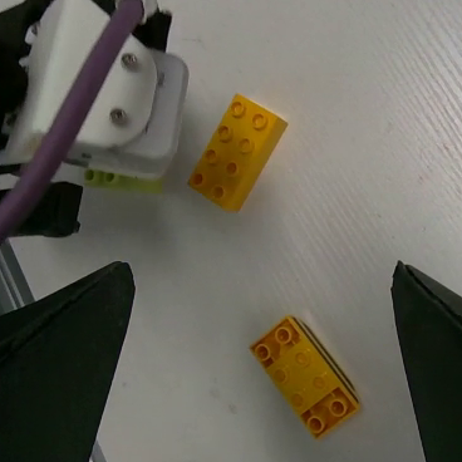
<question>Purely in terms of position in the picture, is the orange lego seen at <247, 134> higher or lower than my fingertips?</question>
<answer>higher</answer>
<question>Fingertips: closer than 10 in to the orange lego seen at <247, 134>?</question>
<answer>yes</answer>
